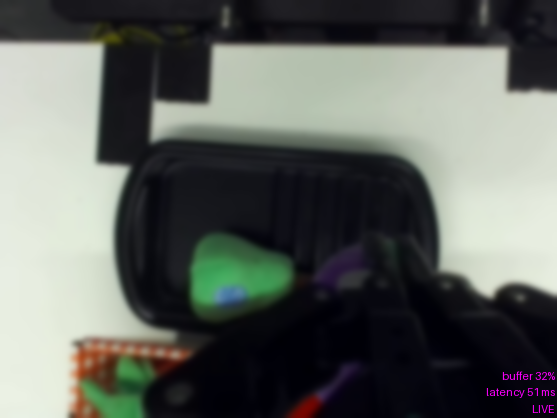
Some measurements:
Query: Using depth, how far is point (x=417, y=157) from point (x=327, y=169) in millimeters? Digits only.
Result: 74
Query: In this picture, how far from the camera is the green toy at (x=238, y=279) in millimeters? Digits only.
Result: 314
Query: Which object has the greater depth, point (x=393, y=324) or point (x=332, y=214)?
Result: point (x=332, y=214)
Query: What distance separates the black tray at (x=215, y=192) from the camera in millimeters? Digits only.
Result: 380
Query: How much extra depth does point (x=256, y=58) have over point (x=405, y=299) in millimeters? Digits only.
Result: 252
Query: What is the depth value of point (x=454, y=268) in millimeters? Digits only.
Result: 344
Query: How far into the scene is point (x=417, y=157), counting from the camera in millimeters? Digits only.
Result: 346
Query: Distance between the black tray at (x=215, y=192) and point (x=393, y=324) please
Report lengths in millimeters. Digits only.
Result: 295
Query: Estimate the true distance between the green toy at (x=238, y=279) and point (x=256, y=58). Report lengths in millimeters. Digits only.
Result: 186
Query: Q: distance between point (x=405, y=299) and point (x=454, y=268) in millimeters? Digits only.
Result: 252
